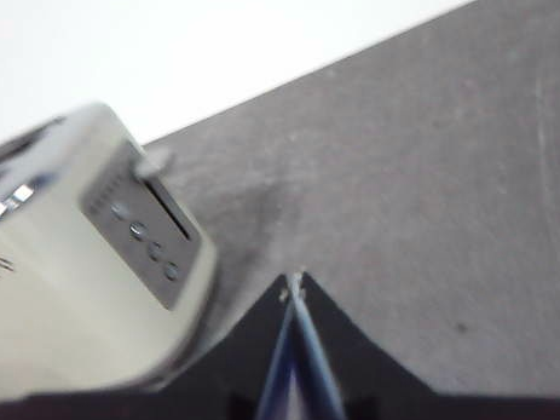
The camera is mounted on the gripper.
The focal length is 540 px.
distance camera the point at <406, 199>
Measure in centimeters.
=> 44.5
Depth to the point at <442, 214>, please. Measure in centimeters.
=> 41.0
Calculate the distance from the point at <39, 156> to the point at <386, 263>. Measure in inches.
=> 9.9
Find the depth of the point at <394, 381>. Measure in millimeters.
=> 84
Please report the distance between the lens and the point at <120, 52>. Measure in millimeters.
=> 818
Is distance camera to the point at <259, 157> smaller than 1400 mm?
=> yes
